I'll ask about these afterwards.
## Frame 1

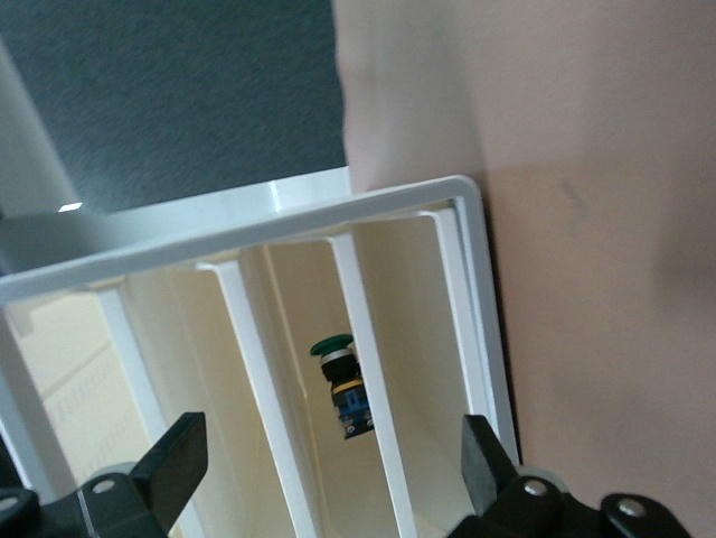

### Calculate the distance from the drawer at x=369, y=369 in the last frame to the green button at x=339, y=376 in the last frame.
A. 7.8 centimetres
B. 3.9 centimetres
A.

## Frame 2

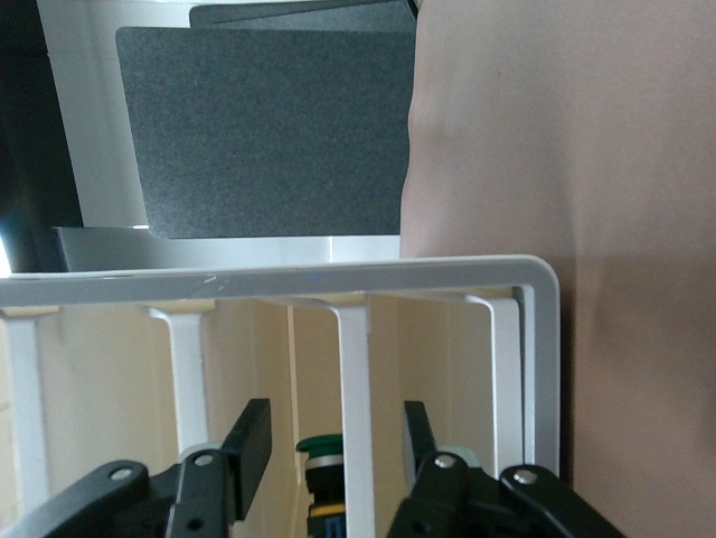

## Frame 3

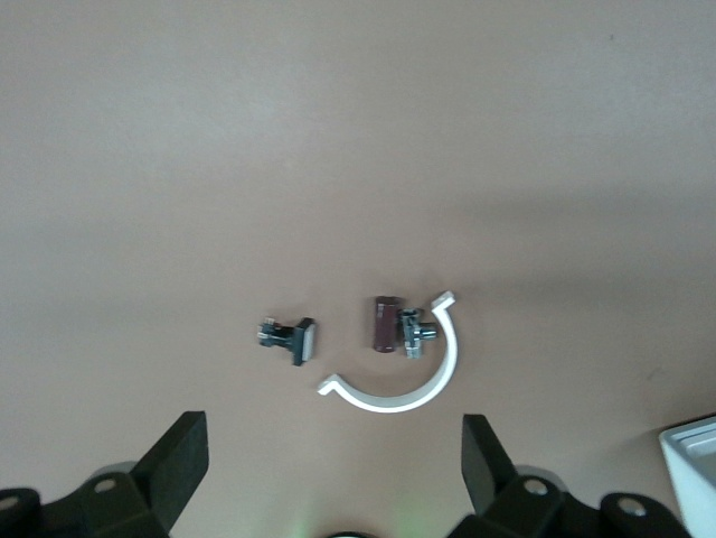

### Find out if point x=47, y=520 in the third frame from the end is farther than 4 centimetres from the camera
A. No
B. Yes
B.

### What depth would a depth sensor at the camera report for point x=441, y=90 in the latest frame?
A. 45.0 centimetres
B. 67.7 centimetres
A.

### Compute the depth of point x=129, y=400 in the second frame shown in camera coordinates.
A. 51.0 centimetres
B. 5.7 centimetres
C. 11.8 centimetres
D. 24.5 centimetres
D.

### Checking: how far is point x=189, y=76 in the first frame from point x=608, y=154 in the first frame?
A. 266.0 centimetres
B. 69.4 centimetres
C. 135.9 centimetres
A.

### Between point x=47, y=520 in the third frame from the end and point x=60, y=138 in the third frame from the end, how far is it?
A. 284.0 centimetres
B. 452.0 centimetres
A.

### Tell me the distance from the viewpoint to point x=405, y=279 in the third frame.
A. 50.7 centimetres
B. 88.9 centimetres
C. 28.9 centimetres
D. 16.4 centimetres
A.

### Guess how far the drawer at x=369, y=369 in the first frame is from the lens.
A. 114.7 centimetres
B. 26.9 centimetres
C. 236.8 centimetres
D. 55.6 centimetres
B.

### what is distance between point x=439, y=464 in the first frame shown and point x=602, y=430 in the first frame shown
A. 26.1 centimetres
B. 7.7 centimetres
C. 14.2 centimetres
A.

